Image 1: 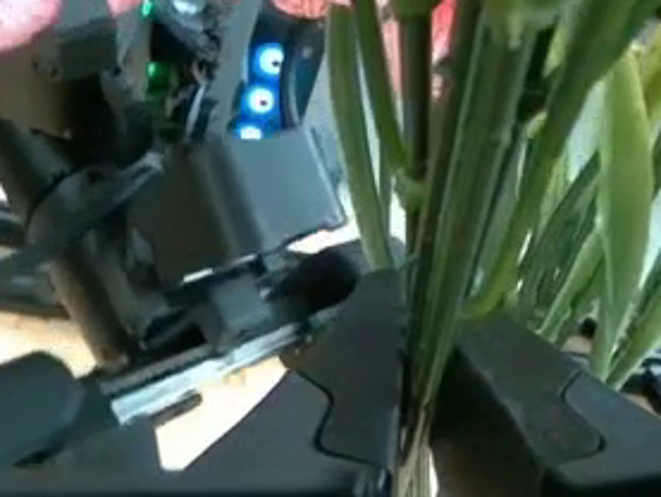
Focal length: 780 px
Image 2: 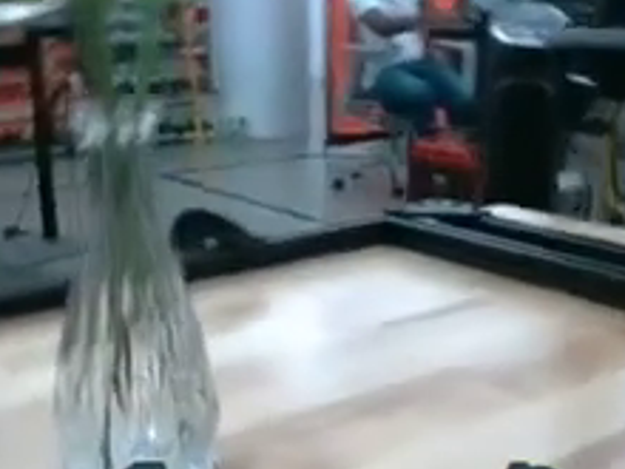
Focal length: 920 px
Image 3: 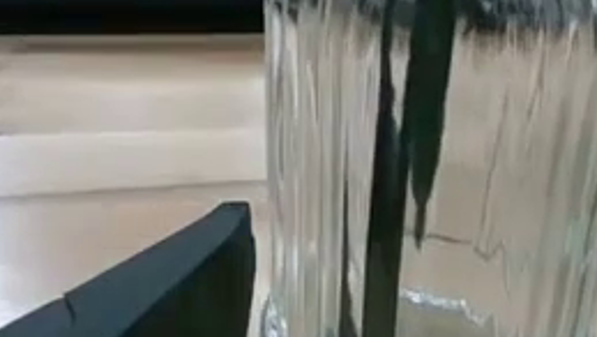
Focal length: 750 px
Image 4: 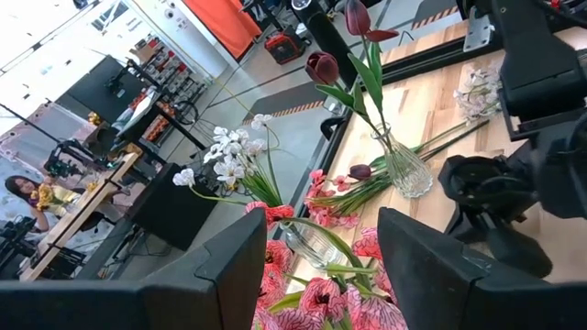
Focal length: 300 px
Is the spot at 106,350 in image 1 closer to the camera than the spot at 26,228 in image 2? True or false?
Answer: true
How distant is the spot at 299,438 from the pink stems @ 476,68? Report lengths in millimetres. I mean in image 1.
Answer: 36
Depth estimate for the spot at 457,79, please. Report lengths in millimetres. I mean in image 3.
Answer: 95
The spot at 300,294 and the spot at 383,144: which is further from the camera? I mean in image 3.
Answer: spot at 300,294
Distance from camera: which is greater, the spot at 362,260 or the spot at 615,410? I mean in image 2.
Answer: spot at 362,260
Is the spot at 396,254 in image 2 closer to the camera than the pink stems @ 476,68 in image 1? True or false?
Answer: false
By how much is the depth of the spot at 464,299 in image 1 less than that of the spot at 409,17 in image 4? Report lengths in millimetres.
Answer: 2720
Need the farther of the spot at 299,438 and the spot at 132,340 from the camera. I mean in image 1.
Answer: spot at 132,340
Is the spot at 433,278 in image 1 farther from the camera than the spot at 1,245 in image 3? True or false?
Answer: false
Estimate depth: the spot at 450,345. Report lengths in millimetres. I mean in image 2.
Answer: 527
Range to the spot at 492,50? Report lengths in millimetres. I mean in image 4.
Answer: 628
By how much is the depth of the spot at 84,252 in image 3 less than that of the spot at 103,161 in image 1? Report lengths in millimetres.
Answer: 57
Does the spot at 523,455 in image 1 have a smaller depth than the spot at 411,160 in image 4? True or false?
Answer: true
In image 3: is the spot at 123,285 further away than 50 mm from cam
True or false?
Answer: true
